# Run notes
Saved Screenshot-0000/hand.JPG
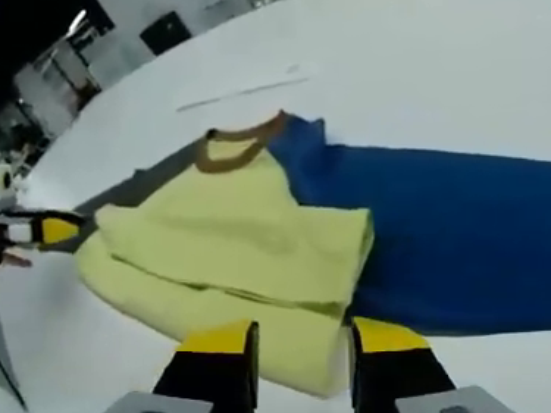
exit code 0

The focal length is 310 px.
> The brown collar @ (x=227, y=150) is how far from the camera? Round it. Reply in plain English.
The brown collar @ (x=227, y=150) lies at roughly 14 inches from the camera.
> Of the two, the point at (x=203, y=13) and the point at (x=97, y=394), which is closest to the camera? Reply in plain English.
Of the two, the point at (x=203, y=13) and the point at (x=97, y=394), the one nearest the camera is the point at (x=97, y=394).
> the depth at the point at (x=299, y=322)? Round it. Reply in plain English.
In camera coordinates, the point at (x=299, y=322) has a depth of 7 inches.
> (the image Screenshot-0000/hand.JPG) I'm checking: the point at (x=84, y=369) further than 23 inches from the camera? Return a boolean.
False
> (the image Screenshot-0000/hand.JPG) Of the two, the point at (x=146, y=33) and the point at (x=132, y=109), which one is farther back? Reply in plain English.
Of the point at (x=146, y=33) and the point at (x=132, y=109), the one farther from the camera is the point at (x=146, y=33).
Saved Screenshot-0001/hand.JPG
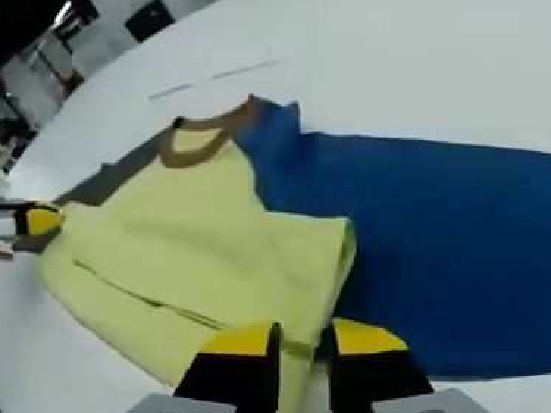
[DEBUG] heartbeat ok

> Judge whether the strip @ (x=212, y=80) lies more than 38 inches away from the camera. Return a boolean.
False
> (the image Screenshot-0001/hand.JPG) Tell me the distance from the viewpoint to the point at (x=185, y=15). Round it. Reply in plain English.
Relative to the camera, the point at (x=185, y=15) sits at a depth of 97 inches.
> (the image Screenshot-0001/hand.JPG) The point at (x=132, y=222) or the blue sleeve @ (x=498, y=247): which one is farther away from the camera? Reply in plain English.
Comparing the blue sleeve @ (x=498, y=247) and the point at (x=132, y=222), the more distant object is the point at (x=132, y=222).
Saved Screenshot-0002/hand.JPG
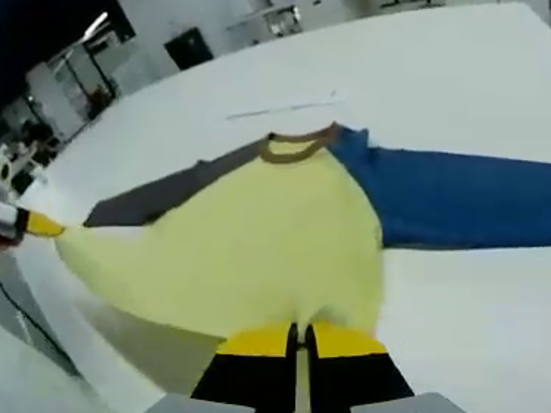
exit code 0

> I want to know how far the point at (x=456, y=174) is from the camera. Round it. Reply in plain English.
From the lens, the point at (x=456, y=174) is about 11 inches away.
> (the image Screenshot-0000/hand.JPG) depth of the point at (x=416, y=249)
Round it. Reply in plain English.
The camera is separated from the point at (x=416, y=249) by 7 inches.
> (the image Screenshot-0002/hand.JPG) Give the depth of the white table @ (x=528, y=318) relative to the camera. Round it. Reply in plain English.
The depth of the white table @ (x=528, y=318) is 6 inches.
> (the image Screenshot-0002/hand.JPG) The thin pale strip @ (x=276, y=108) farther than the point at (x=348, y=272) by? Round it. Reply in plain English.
From the viewpoint, the thin pale strip @ (x=276, y=108) is farther than the point at (x=348, y=272) by approximately 13 inches.
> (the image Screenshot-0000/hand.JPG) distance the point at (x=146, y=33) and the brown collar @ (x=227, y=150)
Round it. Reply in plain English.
Measured in 3D, the distance from the point at (x=146, y=33) to the brown collar @ (x=227, y=150) is 105 inches.
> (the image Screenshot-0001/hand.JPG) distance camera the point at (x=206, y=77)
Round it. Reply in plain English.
Seen from the camera, the point at (x=206, y=77) lies at a depth of 16 inches.
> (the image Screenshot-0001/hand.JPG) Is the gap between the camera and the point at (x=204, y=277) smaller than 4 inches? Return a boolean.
False
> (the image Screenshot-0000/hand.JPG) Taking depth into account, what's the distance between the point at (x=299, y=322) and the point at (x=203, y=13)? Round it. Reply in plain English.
The distance of the point at (x=299, y=322) from the point at (x=203, y=13) is about 126 inches.
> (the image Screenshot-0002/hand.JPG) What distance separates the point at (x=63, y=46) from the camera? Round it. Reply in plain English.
The range from the camera to the point at (x=63, y=46) is 166 inches.
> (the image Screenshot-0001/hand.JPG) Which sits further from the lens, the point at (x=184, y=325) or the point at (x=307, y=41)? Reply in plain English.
For the point at (x=307, y=41) versus the point at (x=184, y=325), the deeper object is the point at (x=307, y=41).
